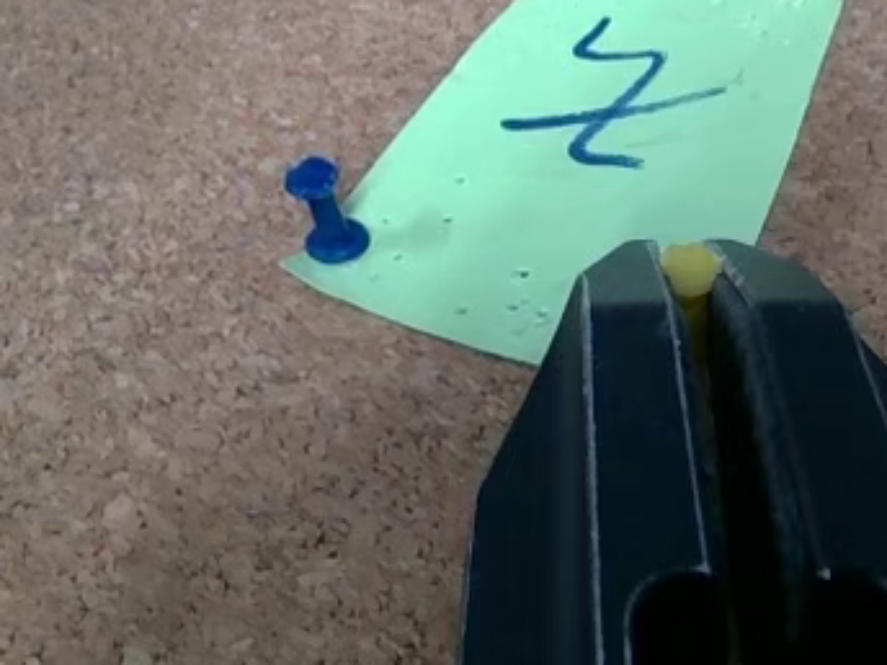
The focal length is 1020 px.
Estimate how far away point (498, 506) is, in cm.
7.0
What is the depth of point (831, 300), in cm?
8.5
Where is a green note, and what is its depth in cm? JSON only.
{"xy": [586, 145], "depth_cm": 13.0}
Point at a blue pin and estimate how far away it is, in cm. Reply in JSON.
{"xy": [326, 215], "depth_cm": 11.8}
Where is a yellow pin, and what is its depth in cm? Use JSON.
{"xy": [689, 271], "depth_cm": 9.3}
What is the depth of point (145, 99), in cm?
14.2
